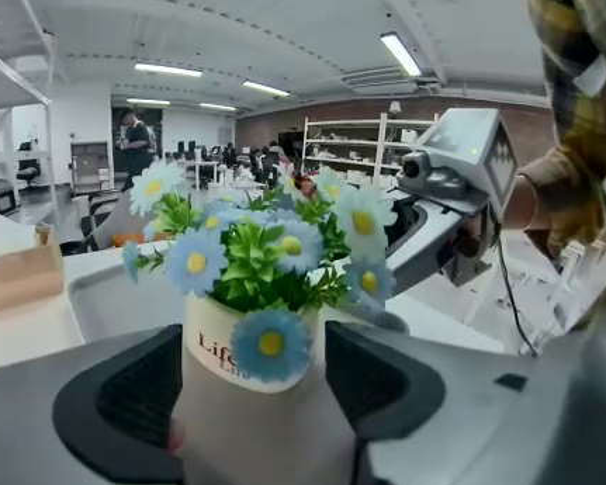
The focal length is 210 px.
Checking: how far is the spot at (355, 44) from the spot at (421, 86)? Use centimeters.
149.8cm.

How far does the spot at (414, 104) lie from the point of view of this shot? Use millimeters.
3670mm.

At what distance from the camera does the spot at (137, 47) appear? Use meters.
1.909m.

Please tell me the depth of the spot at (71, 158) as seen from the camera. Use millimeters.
2603mm.

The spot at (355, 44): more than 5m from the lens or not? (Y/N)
N.

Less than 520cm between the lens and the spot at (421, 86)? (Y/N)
Y.

